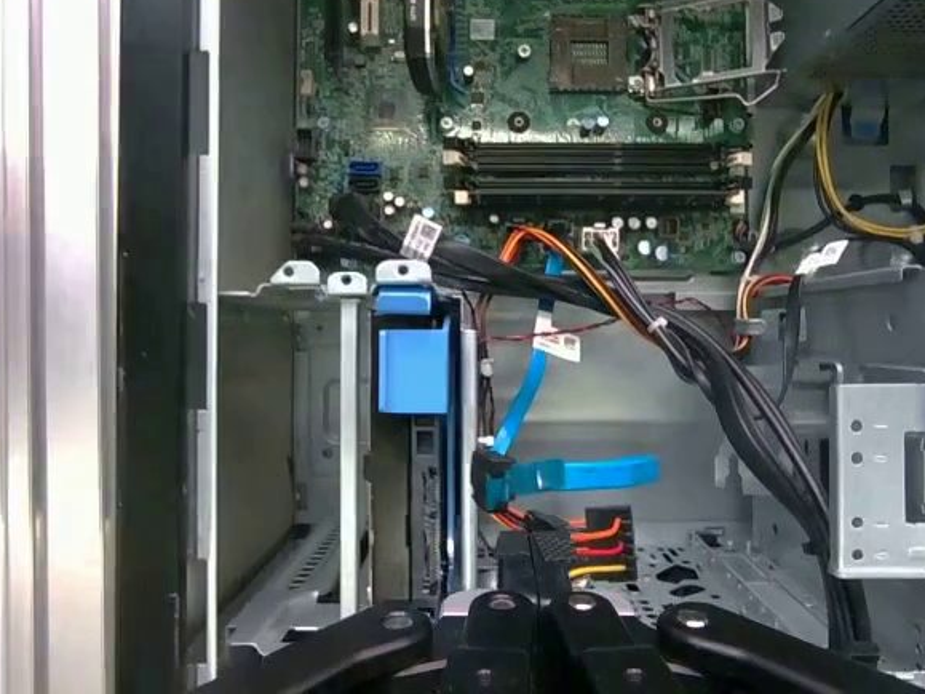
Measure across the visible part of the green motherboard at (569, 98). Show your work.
Physical span ≈ 23.8 cm
Edge pixels: (298, 95), (739, 100)
Span in pixels = sqrt((739 - 298)^2 + (100 - 95)^2) = 441 px
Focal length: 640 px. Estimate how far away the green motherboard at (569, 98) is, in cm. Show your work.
Depth = focal length * physical span / span in pixels = 640 * 23.8 / 441 = 34.5 cm
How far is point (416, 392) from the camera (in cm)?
19.9
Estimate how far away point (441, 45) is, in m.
0.303
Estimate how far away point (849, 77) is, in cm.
31.2
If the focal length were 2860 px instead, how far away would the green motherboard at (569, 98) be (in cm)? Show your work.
Depth = focal length * physical span / span in pixels = 2860 * 23.8 / 441 = 154.3 cm
